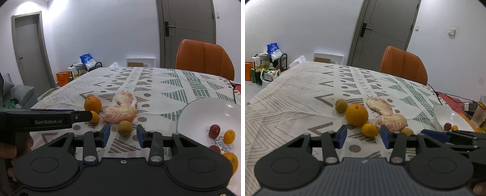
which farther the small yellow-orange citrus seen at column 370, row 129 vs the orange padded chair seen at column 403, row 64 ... the orange padded chair
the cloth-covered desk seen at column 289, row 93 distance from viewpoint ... 21.4 cm
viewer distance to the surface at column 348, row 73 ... 40.8 cm
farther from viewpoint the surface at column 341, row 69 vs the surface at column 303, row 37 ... the surface at column 303, row 37
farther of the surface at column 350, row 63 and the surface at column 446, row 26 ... the surface at column 350, row 63
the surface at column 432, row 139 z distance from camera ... 8.0 cm
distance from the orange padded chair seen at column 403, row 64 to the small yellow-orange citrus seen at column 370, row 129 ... 78.5 cm
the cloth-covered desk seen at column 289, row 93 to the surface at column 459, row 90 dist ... 116.3 cm
